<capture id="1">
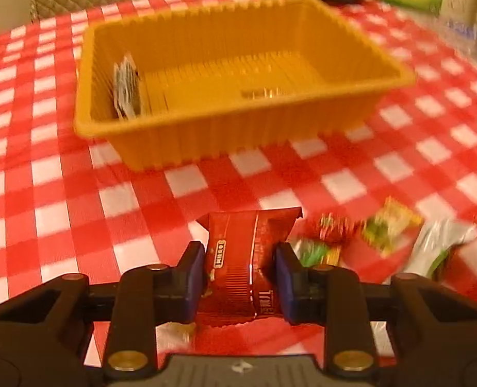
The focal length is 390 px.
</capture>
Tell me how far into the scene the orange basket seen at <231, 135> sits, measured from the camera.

29.9cm from the camera.

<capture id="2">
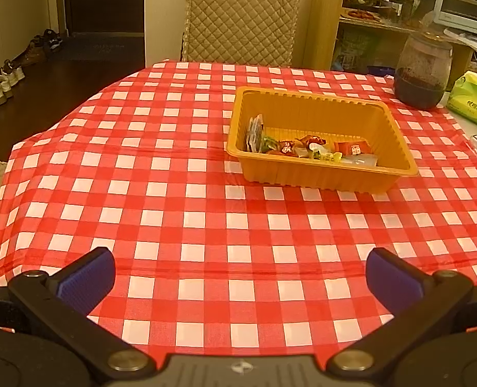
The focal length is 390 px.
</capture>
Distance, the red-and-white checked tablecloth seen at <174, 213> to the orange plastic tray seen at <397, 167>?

Straight line: 33.4cm.

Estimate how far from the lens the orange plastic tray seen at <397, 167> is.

Around 54.8cm.

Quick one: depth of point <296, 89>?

Looks like 81.4cm.

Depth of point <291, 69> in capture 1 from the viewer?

41.9cm or so.

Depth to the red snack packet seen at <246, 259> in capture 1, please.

I'd say 14.2cm.

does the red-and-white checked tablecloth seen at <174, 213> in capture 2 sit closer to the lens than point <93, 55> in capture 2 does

yes

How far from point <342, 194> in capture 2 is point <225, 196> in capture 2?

That's roughly 17.3cm.

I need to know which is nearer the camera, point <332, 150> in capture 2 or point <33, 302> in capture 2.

Point <33, 302> in capture 2 is nearer the lens.

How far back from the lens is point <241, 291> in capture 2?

It's 41.8cm away.

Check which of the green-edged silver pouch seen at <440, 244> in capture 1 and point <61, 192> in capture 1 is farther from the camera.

Probably point <61, 192> in capture 1.

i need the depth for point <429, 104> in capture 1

I'd say 38.2cm.

